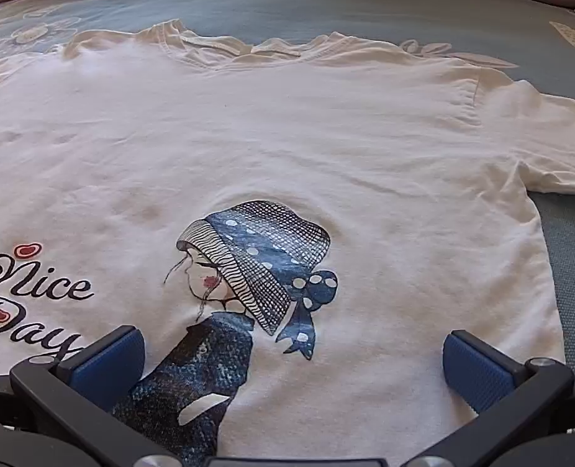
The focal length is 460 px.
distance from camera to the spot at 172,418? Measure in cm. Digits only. 12.9
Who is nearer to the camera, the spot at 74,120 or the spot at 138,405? spot at 138,405
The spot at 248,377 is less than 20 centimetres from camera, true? yes
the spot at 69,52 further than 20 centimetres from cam yes
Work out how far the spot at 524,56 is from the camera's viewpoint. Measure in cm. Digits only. 40.1
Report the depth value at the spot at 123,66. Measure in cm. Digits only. 37.7
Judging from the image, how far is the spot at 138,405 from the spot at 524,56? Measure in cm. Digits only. 45.7
